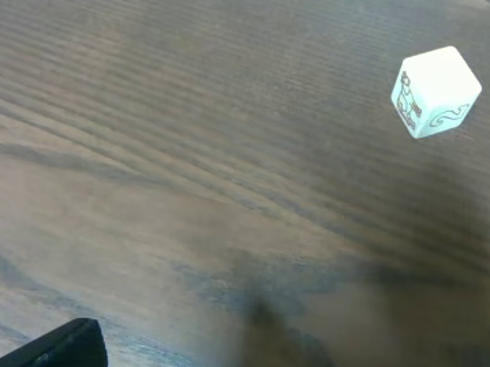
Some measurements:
0.07 m wide hole, the white block located at (x=438, y=86) pass or not
Return a boolean.

true

What distance separates the white block located at (x=438, y=86) from the camera?

0.208 m

